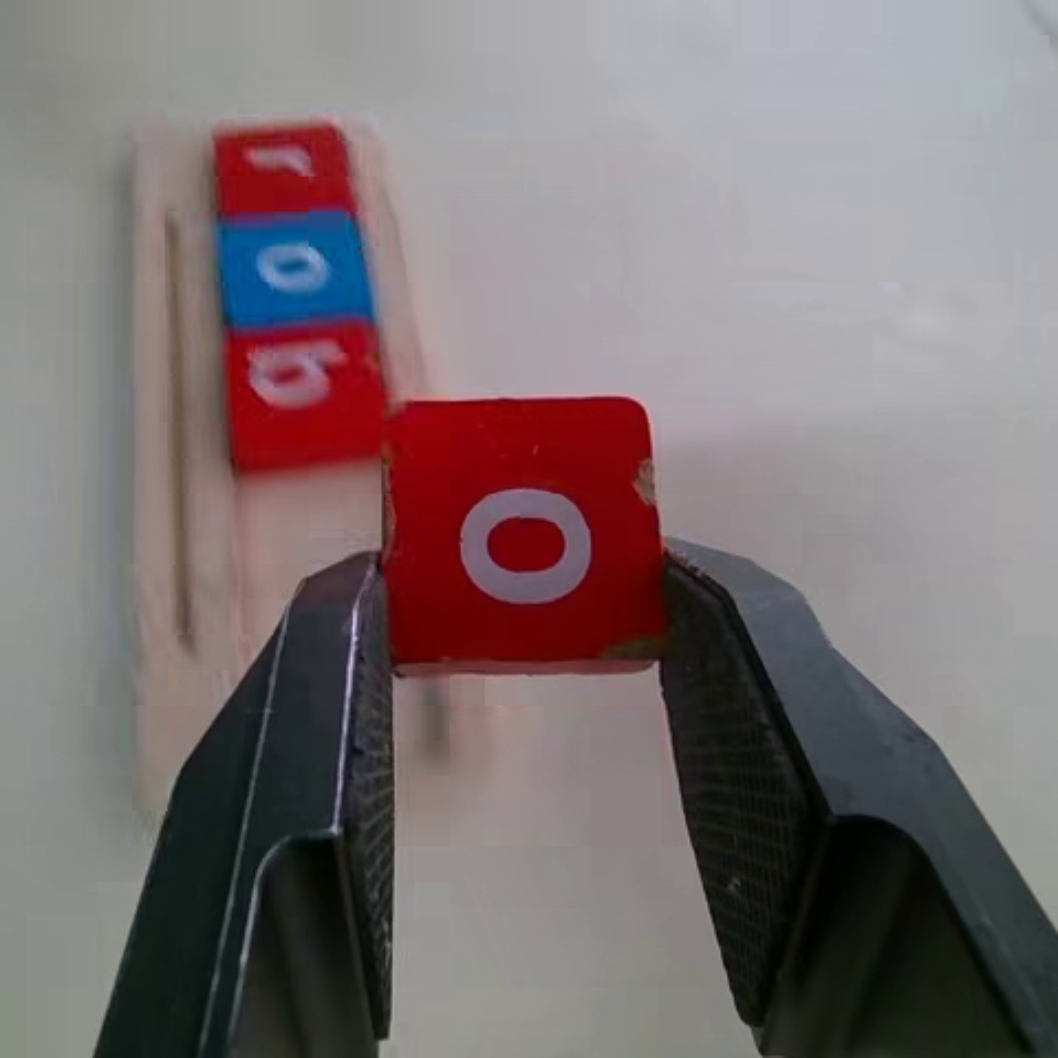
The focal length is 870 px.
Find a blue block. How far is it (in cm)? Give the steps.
Pixel: (289, 265)
Opposite edges: (221, 275), (364, 264)
Size in the image = sqrt((364 - 221)^2 + (275 - 264)^2) = 143 px
True size ≈ 3.1 cm
Distance = focal length * true size / size in the image = 870 * 3.1 / 143 = 18.9 cm
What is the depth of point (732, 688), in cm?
7.1
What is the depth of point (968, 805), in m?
0.059
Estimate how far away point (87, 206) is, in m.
0.208
